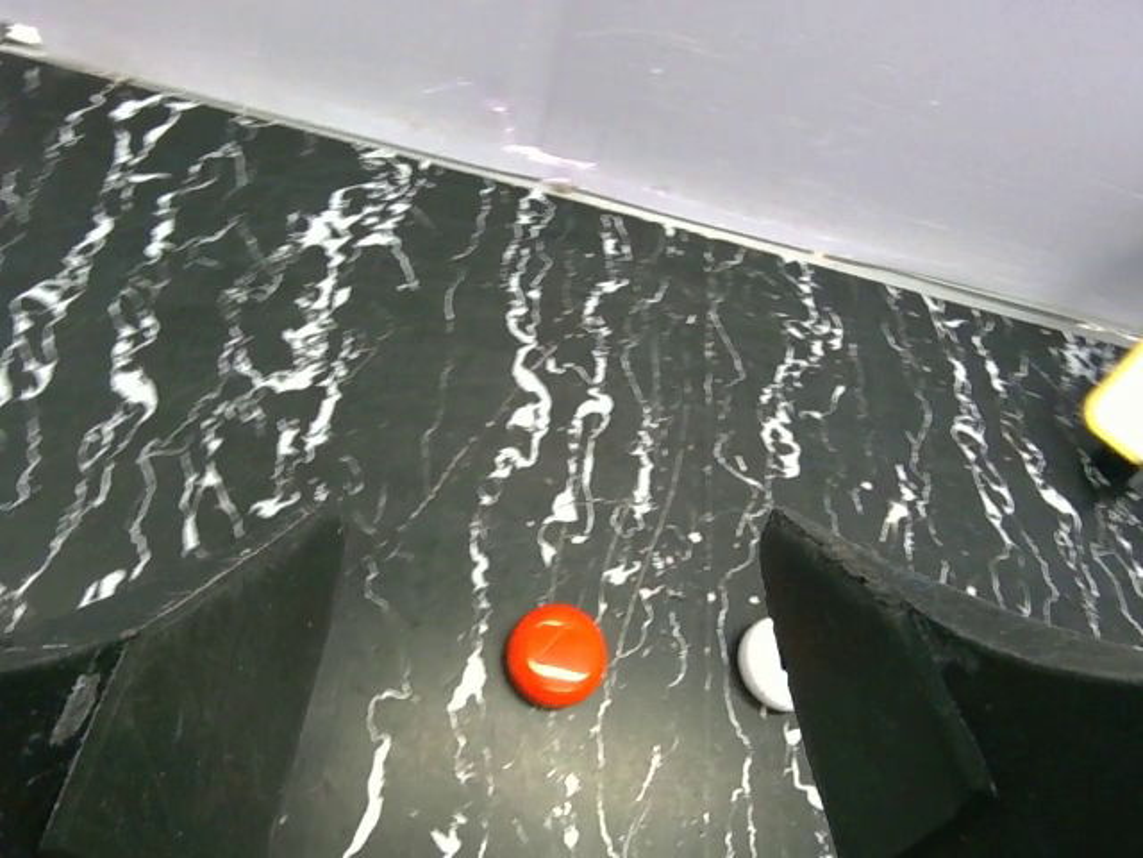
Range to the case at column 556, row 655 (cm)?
34.0
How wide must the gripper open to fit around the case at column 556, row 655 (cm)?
5.1
